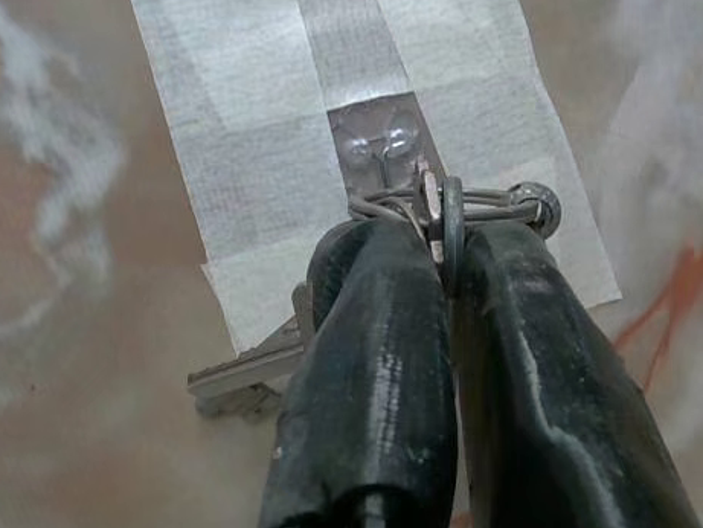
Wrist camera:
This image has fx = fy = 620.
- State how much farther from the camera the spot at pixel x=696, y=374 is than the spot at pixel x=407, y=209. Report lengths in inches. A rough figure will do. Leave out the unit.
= 2
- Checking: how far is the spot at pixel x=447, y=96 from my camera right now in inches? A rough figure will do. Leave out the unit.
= 6
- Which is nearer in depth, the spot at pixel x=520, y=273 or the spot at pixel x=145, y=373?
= spot at pixel x=520, y=273
